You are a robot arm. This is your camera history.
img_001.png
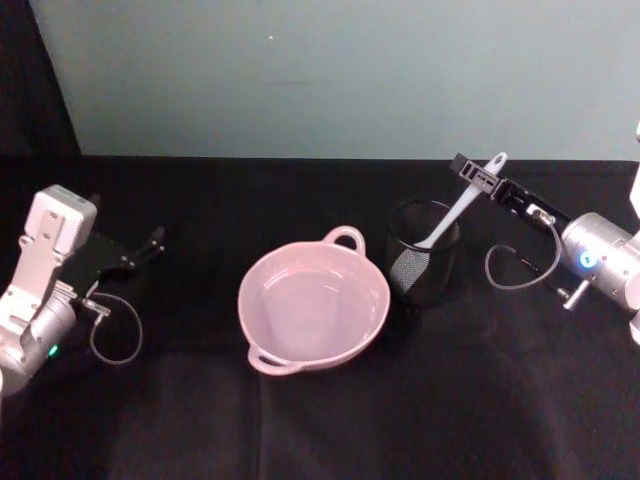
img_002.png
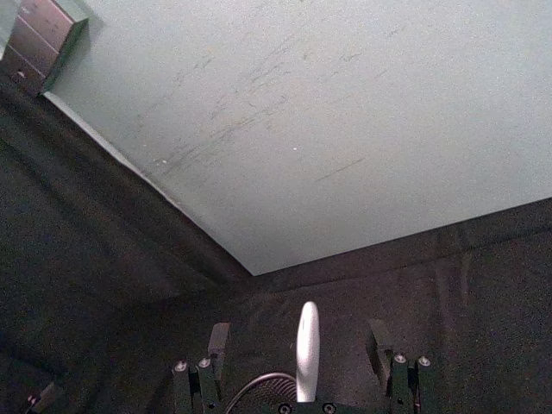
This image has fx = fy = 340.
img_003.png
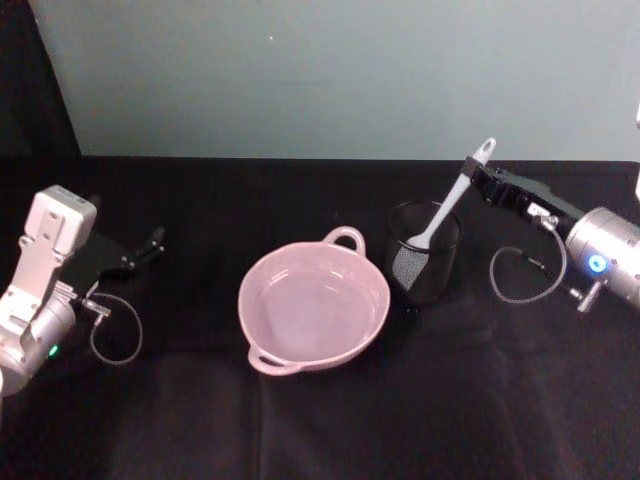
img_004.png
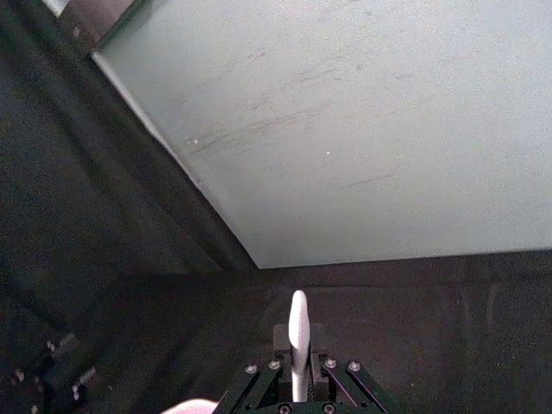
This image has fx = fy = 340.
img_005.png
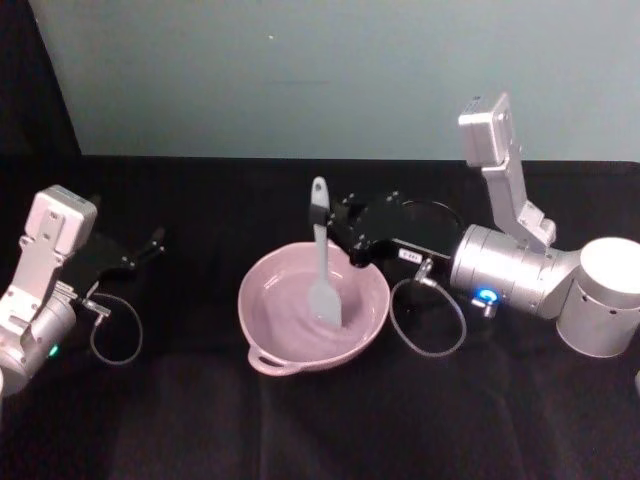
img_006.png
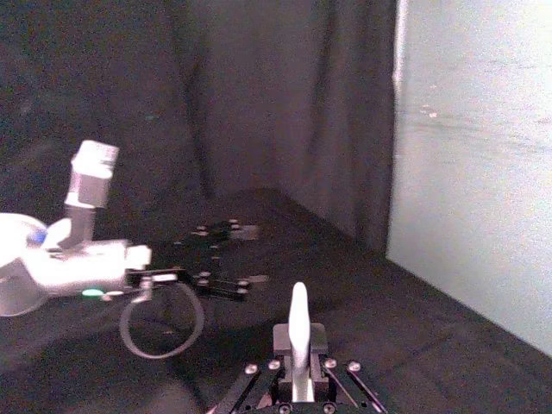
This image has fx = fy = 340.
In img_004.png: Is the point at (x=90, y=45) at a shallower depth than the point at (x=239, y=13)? nope
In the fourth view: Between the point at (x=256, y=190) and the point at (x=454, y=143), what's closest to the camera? the point at (x=454, y=143)
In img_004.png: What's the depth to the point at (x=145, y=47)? ~75.4 cm
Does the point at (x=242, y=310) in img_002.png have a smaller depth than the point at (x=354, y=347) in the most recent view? nope
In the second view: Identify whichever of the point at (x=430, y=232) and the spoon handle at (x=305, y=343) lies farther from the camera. the point at (x=430, y=232)
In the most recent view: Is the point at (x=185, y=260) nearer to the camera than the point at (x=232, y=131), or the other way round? the point at (x=185, y=260)
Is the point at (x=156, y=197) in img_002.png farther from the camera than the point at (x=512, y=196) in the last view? yep
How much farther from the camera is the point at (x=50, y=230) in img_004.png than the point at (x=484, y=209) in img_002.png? 11.7 cm
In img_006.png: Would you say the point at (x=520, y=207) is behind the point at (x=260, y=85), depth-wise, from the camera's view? nope
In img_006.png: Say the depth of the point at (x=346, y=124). ~85.9 cm
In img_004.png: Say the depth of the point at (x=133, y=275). ~86.2 cm
